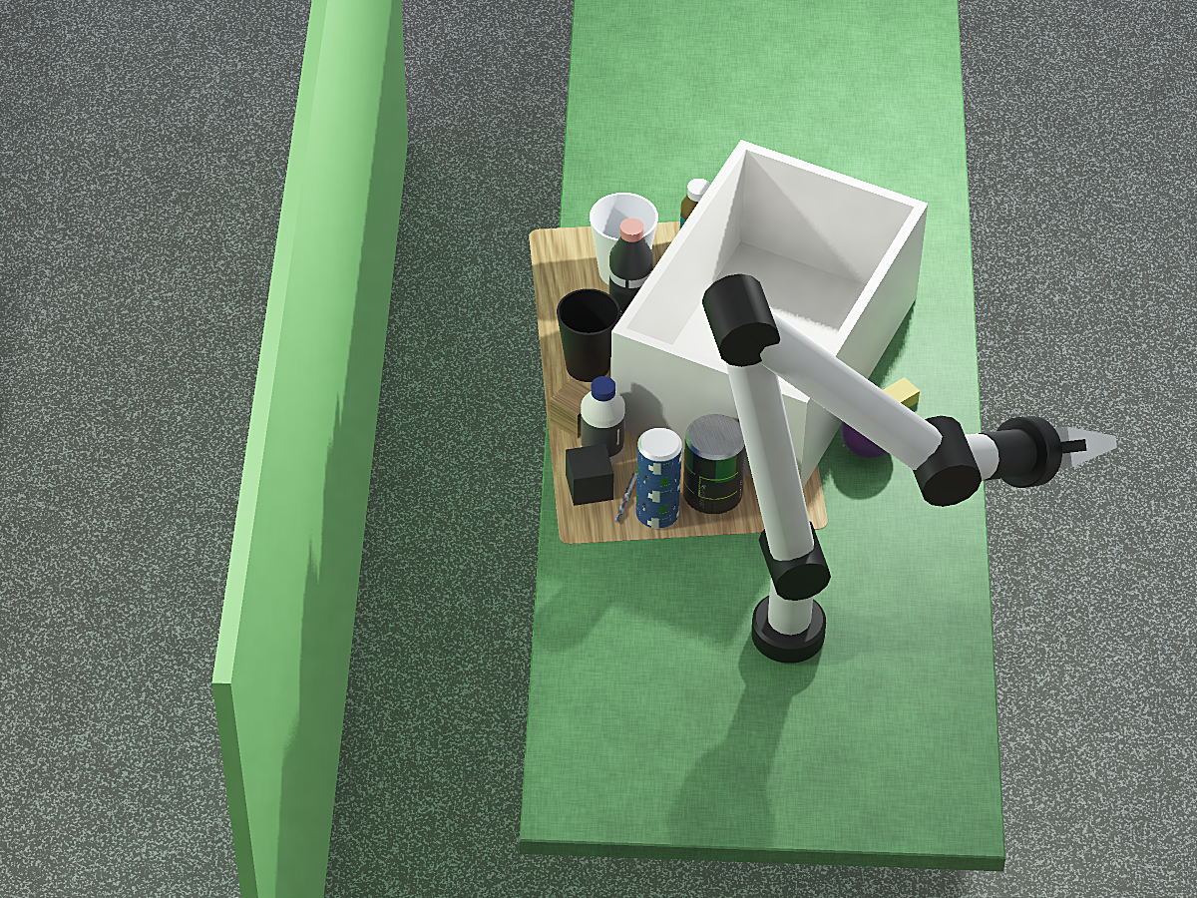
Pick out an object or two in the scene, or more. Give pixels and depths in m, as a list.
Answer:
- cube (590, 474): 3.896 m

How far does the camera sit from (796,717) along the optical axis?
371.9cm

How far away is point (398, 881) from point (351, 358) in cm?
74.9

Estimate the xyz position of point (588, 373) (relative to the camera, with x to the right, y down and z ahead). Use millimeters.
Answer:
(-13, -95, 4049)

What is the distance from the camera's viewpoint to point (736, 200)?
4.144 meters

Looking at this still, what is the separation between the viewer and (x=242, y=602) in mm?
3462

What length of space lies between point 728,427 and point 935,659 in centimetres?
37.6

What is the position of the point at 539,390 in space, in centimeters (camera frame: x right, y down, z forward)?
(-9.5, -9.3, 508.8)

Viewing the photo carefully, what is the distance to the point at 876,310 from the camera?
13.065ft

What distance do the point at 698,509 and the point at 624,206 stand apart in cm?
46.8

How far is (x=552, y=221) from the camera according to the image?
17.524ft

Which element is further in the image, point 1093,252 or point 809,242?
point 1093,252

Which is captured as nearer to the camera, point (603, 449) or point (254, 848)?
point (254, 848)

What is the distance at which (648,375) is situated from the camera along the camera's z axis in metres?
3.915

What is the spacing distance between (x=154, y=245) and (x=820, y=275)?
4.967ft

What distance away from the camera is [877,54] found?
4481 mm

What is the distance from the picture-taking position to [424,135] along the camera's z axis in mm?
5476

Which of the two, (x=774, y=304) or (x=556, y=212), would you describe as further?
(x=556, y=212)
